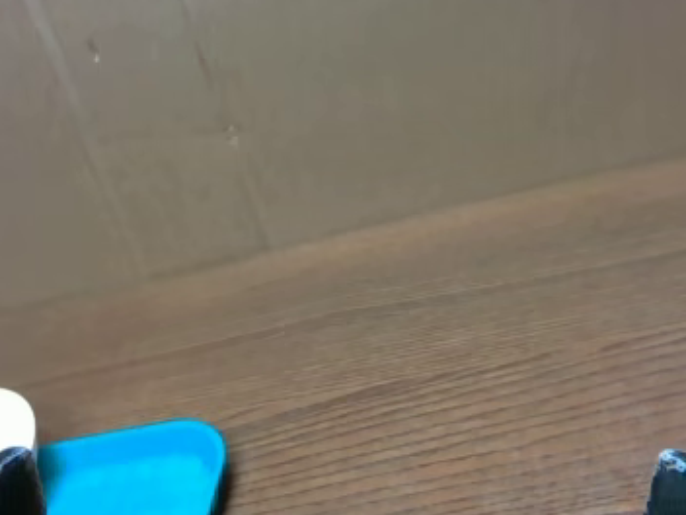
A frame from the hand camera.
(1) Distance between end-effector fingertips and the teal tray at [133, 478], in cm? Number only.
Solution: 34.0
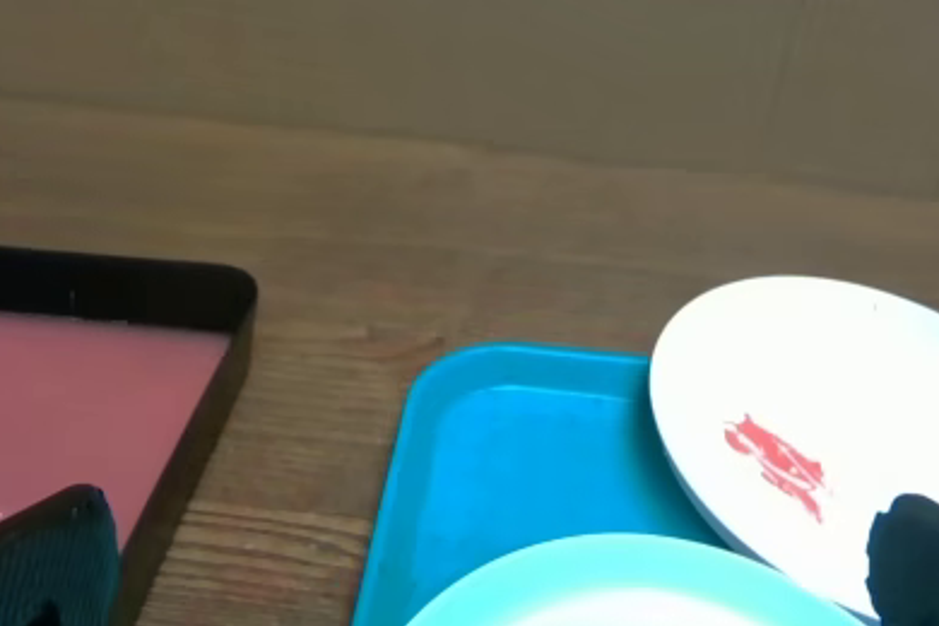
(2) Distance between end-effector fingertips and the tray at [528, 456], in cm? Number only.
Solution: 24.1
